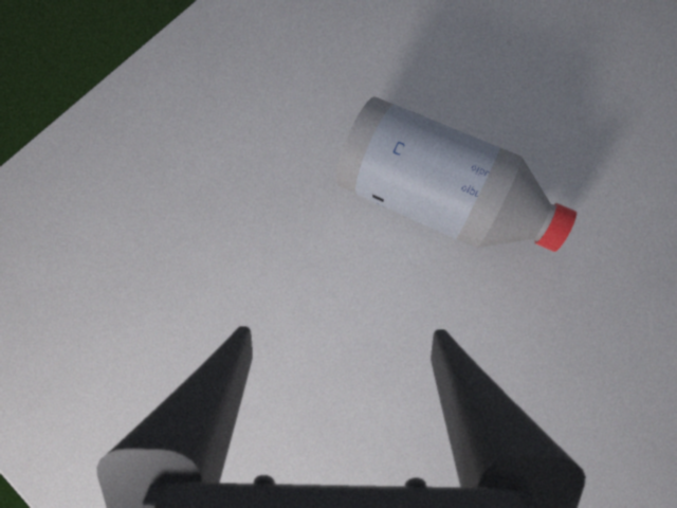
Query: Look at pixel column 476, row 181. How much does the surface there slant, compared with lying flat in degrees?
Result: 18 degrees.
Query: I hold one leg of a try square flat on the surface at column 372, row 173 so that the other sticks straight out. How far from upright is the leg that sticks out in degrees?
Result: 54 degrees.
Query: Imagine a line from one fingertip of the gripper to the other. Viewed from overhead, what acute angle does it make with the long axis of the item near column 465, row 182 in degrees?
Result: 26 degrees.
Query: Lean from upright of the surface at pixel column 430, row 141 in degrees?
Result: 86 degrees.
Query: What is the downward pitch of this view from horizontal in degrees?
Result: 71 degrees.
